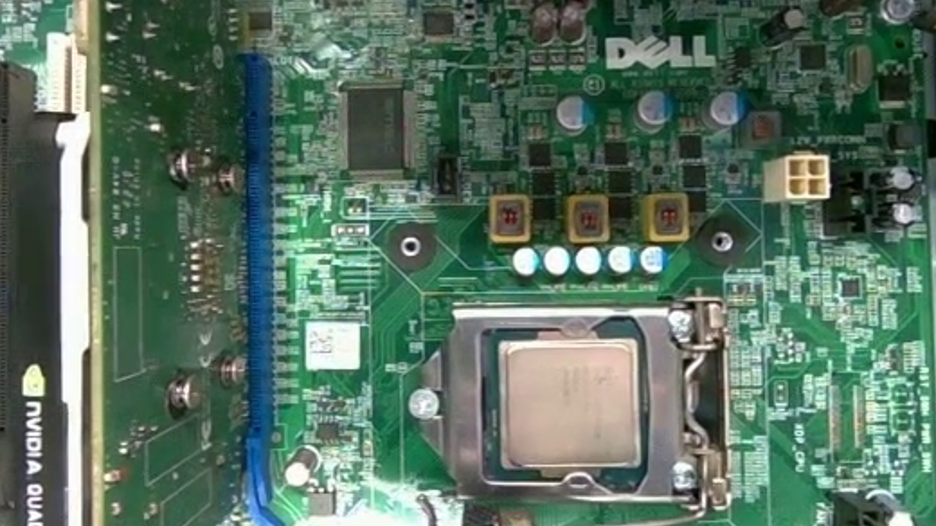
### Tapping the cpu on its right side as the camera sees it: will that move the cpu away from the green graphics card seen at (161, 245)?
no

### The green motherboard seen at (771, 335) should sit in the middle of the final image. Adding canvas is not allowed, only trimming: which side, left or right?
left

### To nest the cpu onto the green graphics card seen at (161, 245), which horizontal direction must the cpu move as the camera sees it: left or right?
left

